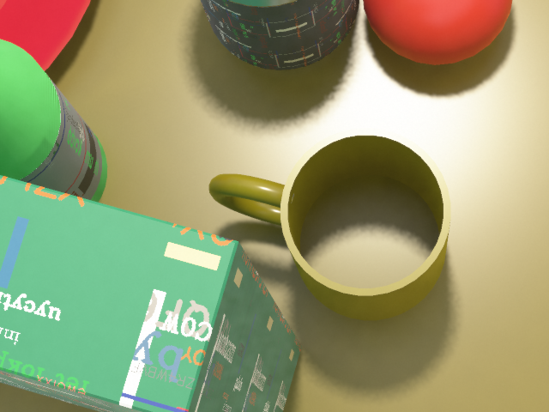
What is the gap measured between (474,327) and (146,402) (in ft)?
1.060

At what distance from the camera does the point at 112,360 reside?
1.608ft

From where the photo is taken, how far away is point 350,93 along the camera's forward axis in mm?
808

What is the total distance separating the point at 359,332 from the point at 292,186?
0.344ft

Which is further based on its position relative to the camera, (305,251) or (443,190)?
(305,251)

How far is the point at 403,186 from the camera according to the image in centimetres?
79.4

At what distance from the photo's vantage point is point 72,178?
0.748 metres

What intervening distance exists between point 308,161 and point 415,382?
0.128 metres

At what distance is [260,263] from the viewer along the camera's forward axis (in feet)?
2.614

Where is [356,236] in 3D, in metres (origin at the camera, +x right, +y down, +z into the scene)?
(0.038, 0.014, 0.792)

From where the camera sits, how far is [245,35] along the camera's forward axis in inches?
29.85

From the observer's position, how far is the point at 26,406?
0.793 m

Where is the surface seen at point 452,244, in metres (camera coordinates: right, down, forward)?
(0.082, 0.018, 0.792)

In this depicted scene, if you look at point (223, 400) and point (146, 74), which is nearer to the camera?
point (223, 400)

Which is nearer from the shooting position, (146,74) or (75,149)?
(75,149)

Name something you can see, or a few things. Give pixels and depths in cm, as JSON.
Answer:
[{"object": "mug", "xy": [356, 220], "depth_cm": 79.3}]

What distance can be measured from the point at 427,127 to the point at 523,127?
45mm

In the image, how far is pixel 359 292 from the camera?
70.2cm
